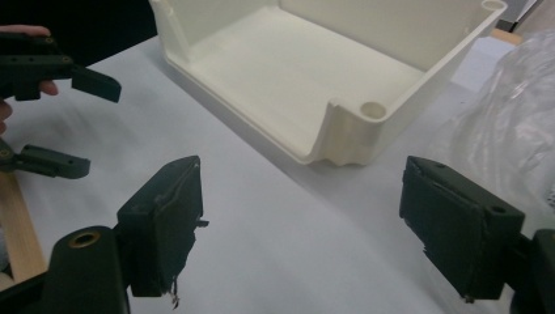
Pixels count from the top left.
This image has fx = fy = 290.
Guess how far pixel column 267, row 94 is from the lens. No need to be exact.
31 centimetres

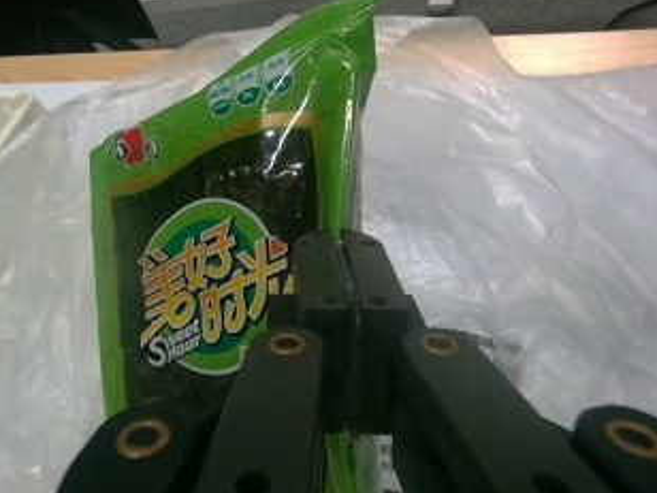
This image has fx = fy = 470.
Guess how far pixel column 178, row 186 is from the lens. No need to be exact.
14 centimetres

